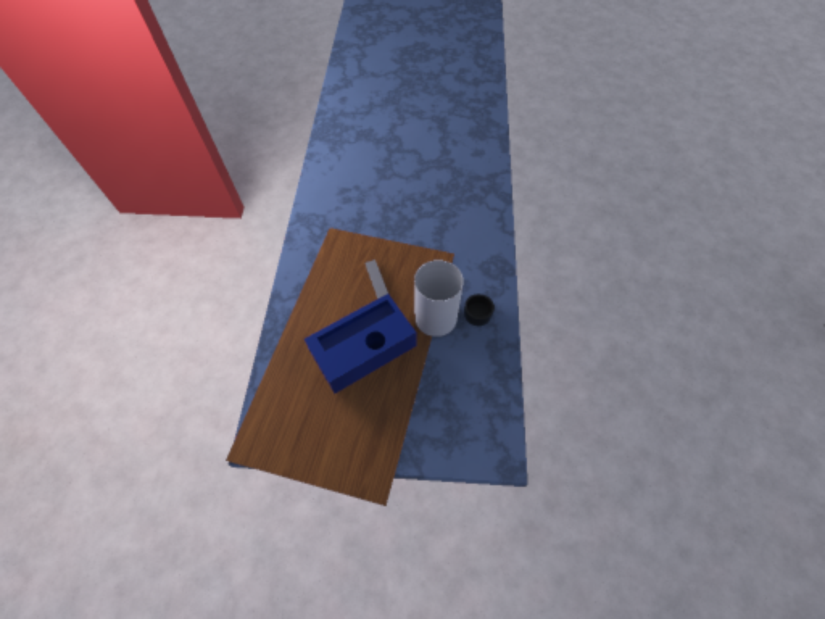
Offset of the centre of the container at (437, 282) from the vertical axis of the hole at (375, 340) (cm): 14
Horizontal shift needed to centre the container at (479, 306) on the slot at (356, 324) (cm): 24
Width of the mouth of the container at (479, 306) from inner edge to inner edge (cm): 5
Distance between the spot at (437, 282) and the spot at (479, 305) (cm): 11
